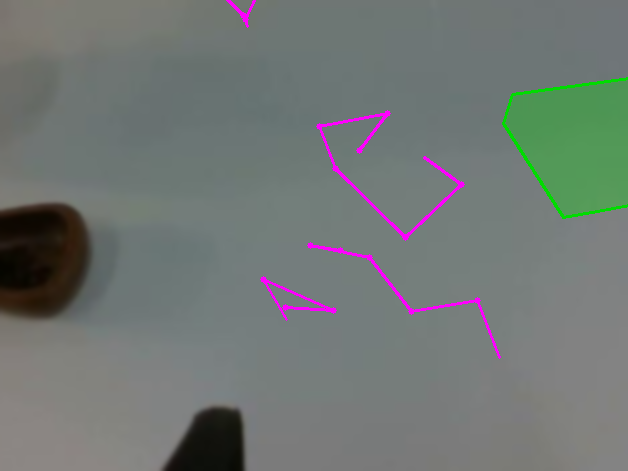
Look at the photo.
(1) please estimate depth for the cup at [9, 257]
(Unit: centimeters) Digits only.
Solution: 47.6
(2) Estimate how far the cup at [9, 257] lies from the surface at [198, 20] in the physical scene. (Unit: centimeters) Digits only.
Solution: 26.8
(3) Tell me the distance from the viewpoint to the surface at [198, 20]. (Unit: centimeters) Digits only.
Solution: 64.9
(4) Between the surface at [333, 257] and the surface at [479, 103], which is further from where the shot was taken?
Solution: surface at [479, 103]
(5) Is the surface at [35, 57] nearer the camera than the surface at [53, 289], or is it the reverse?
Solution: surface at [53, 289]
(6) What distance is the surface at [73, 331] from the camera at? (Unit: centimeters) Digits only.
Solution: 45.6
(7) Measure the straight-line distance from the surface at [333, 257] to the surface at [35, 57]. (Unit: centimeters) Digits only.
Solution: 30.1
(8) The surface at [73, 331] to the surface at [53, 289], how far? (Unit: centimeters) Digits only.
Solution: 2.7
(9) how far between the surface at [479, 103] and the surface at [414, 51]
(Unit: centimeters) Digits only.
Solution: 7.3
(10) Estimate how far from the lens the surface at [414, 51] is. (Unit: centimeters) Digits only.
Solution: 62.0
